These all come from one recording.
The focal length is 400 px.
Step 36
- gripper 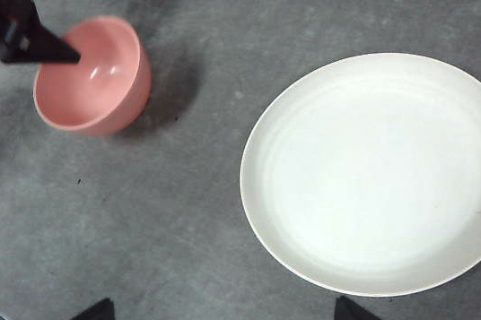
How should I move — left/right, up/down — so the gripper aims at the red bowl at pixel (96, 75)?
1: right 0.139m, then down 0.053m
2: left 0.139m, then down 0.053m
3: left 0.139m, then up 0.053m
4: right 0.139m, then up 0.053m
3

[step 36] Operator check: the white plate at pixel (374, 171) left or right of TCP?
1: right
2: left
1

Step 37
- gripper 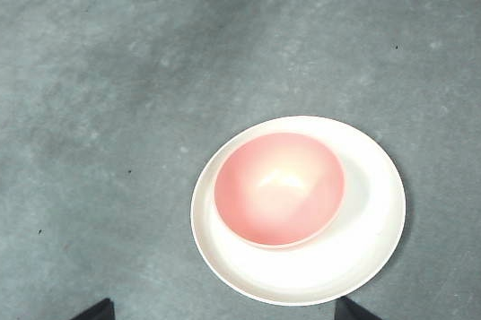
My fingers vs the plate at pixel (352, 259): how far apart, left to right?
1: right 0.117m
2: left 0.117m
1

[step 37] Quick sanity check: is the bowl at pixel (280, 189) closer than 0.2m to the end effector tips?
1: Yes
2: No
2

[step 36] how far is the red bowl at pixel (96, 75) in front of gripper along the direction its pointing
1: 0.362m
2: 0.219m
1

